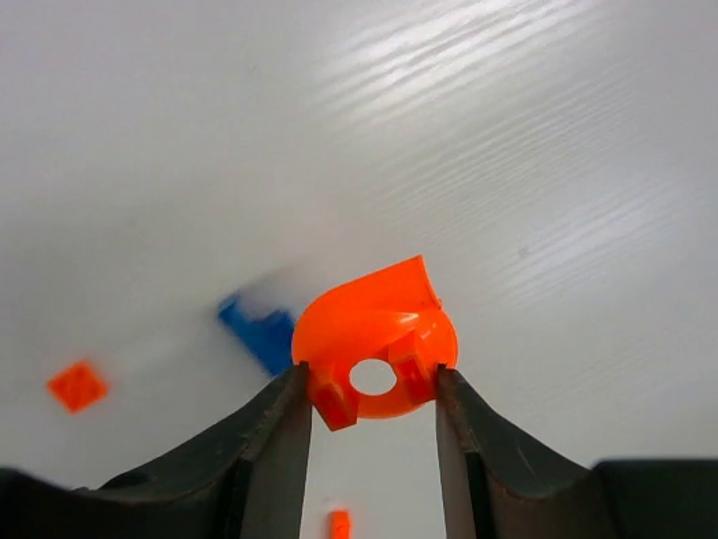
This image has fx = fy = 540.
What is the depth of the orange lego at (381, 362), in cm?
15.1
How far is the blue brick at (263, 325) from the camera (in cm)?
21.8
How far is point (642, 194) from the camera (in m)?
0.245
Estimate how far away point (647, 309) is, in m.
0.264
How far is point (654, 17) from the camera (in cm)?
22.3
